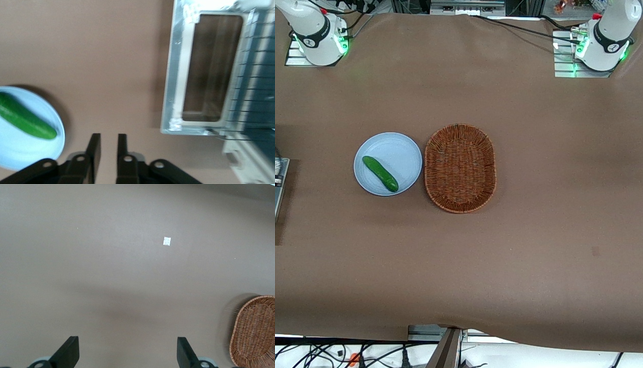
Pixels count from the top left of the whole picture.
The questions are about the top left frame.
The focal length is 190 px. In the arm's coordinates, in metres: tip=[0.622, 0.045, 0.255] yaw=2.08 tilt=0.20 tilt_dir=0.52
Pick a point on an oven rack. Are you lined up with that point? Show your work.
Oven rack: at (256, 72)
Going straight down, the gripper lands at: (119, 64)
Error right in the picture ≈ 0.260 m
Error up in the picture ≈ -0.008 m
Picture right, in the arm's axes = (cos(yaw), sin(yaw)) = (cos(2.08), sin(2.08)) = (-0.487, 0.873)
Picture up, in the arm's axes = (-sin(yaw), cos(yaw)) = (-0.873, -0.487)
Move = error right · picture right + error up · picture up = 0.260 · (-0.487, 0.873) + (-0.008) · (-0.873, -0.487) = (-0.120, 0.231) m
New position = tip + move = (0.622, 0.045) + (-0.120, 0.231) = (0.502, 0.276) m
Length of the move = √((-0.120)² + 0.231²) = 0.260 m
Lined up (within 0.02 m)? 0.260 ≥ 0.02, so no
